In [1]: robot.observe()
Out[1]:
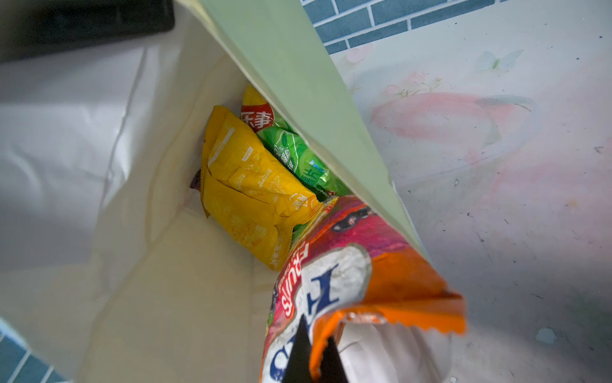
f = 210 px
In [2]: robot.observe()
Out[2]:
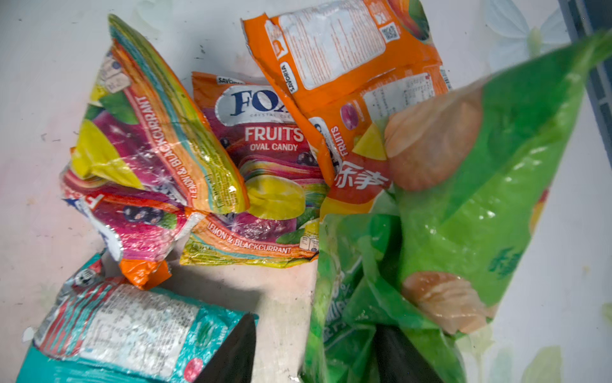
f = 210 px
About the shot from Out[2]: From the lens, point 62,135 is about 19.6cm away.
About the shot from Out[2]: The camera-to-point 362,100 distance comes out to 14.8cm.
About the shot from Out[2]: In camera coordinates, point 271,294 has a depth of 18.6cm.
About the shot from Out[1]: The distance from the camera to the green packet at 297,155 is 21.0cm.
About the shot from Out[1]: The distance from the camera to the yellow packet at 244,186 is 21.2cm.
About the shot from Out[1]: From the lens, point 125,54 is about 7.7cm away.
